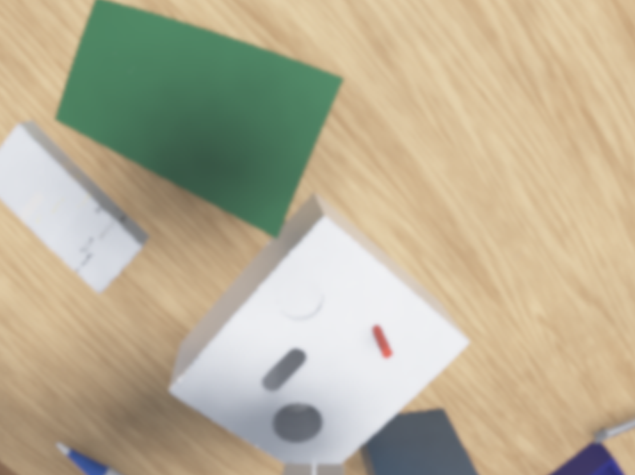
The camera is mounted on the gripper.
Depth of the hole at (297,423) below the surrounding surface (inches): 1.0
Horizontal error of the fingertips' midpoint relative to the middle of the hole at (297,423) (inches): 1.4
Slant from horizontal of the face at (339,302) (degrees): 0
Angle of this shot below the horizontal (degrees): 72
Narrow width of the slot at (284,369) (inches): 0.4
